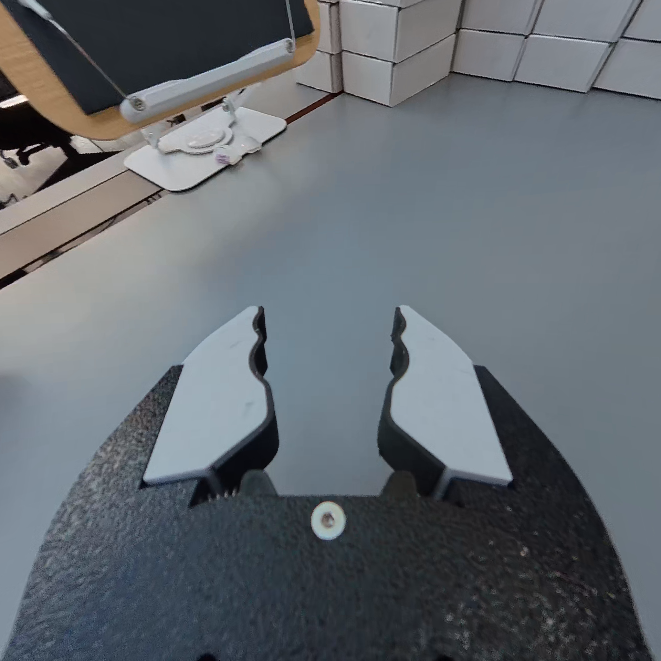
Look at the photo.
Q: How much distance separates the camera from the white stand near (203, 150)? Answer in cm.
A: 41.3 cm
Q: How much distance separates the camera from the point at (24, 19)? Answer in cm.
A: 22.9 cm
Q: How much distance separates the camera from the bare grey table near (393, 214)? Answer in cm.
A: 31.4 cm
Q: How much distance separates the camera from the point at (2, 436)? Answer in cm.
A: 21.8 cm
